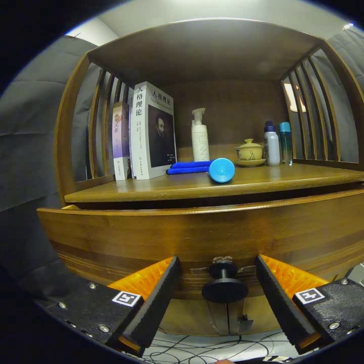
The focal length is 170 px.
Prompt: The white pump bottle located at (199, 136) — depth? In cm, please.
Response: About 42.5 centimetres from the camera.

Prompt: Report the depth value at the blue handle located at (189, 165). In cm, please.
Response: 39.7 centimetres, roughly.

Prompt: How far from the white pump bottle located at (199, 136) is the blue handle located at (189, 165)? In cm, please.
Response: Roughly 10.1 centimetres in a straight line.

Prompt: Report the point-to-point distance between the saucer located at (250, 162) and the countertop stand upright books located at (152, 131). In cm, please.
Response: Somewhere around 25.6 centimetres.

